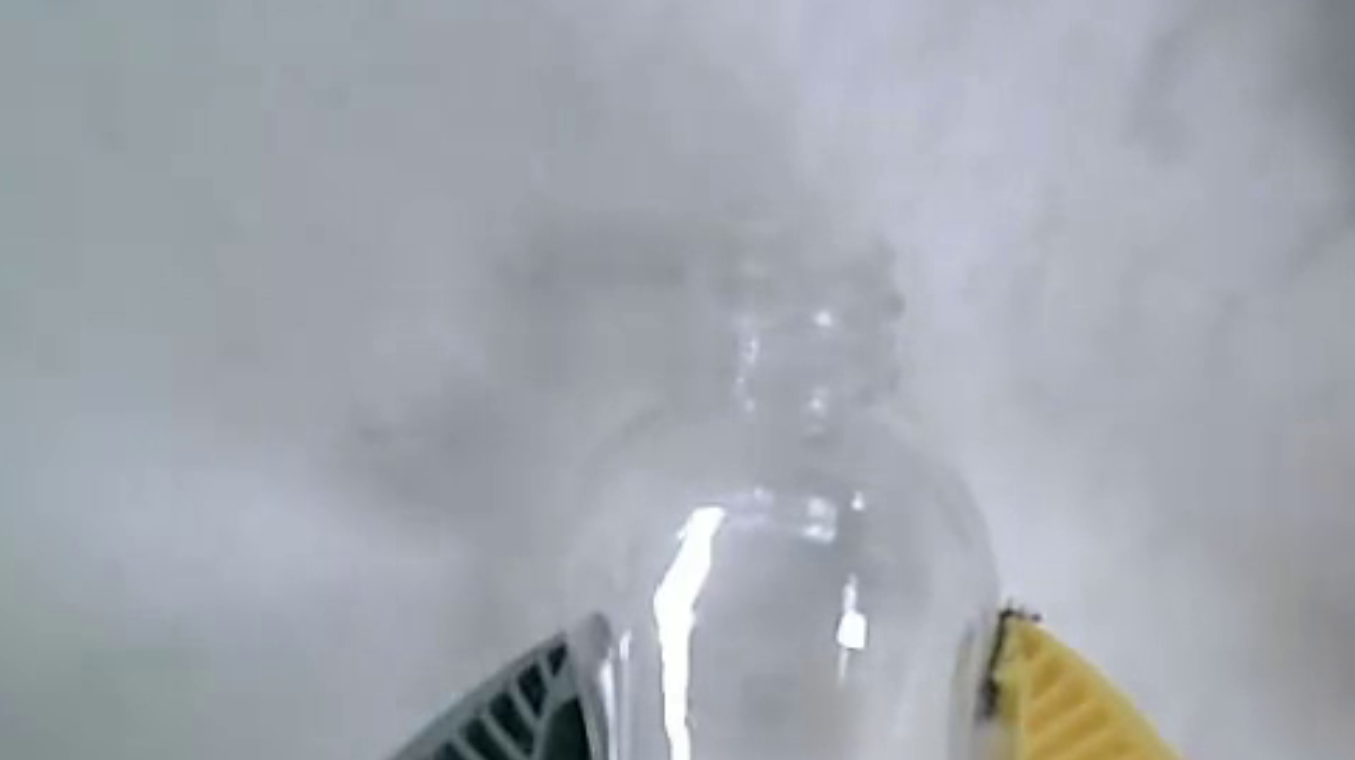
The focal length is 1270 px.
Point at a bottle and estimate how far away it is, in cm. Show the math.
Pixel: (789, 565)
Endpoints: (610, 709), (978, 692)
Apparent span = sqrt((978 - 610)^2 + (709 - 692)^2) = 368 px
Physical span ≈ 3.7 cm
Depth = focal length * physical span / apparent span = 1270 * 3.7 / 368 = 12.8 cm
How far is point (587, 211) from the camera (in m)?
0.113
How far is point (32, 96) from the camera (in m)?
0.109
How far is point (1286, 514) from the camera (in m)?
0.127
